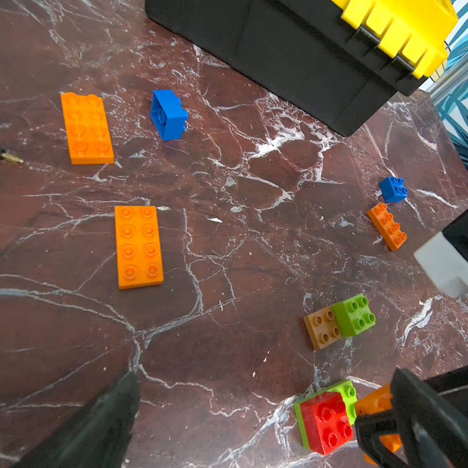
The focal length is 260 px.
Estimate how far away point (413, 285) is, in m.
0.370
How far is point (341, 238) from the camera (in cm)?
33.8
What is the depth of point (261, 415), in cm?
21.4
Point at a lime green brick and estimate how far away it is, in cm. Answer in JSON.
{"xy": [354, 316], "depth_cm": 26.1}
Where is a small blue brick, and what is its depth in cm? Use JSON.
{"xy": [169, 117], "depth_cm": 24.9}
